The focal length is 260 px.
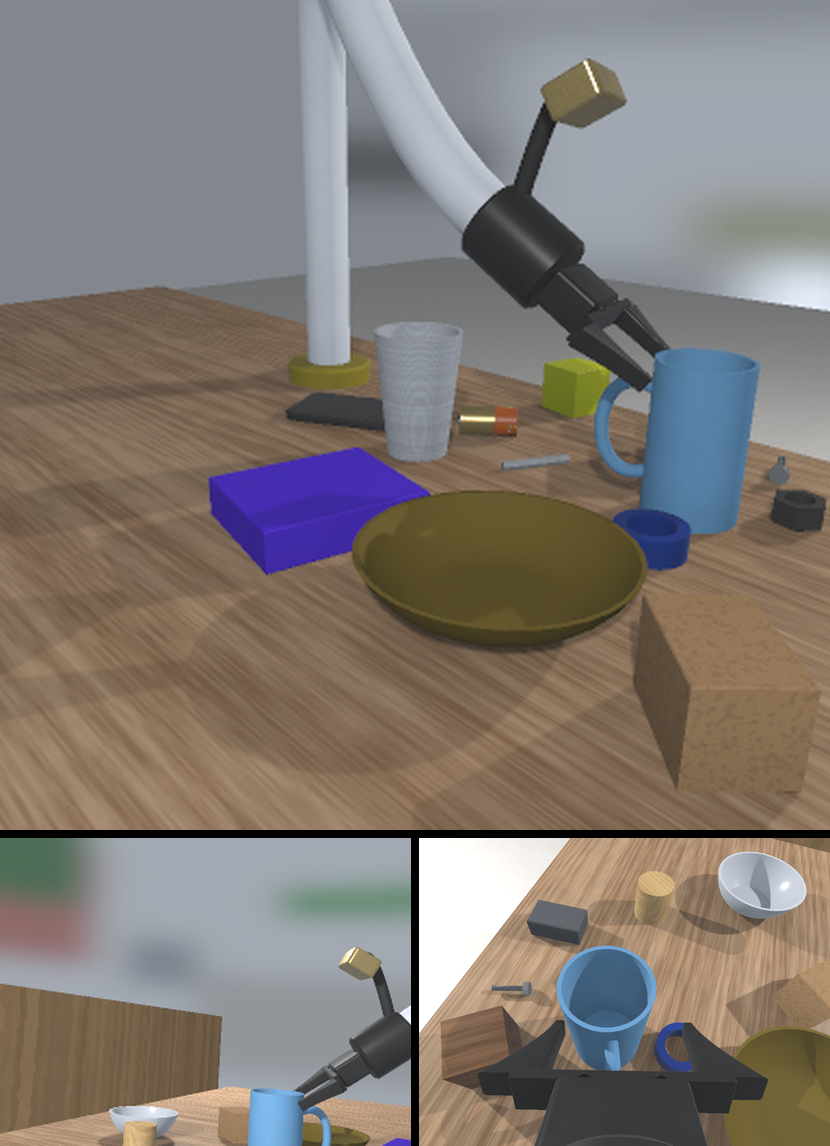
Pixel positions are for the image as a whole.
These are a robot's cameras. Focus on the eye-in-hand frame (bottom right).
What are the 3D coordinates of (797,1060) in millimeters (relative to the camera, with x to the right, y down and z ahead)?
(173, 69, 263)

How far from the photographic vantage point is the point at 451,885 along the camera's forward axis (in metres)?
1.271

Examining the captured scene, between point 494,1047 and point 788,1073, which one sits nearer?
point 494,1047

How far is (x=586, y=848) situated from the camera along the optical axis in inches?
16.61

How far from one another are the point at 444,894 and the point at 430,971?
0.441 m

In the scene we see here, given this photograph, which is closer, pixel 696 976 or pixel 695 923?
pixel 696 976

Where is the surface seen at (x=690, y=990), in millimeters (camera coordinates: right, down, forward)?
(77, -2, 306)

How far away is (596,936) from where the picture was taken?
0.337 m

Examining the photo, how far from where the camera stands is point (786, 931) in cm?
36.0

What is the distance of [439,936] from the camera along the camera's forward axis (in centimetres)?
112.4

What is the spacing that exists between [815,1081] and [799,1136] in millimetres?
56

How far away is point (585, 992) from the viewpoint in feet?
0.758

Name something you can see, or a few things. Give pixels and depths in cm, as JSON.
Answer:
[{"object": "block", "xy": [557, 922], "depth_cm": 31.0}, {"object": "cylinder", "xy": [653, 897], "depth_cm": 31.1}, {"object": "bowl", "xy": [786, 1092], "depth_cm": 25.4}, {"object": "bolt", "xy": [523, 989], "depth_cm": 28.0}, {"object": "mug", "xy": [607, 1002], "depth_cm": 26.7}, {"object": "box", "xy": [807, 997], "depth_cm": 26.5}]

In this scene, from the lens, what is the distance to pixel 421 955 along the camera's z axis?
1072 millimetres

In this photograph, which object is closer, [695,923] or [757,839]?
[695,923]

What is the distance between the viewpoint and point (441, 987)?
1007 mm

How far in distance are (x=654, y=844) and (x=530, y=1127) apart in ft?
1.445

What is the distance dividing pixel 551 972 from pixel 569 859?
20.8 cm
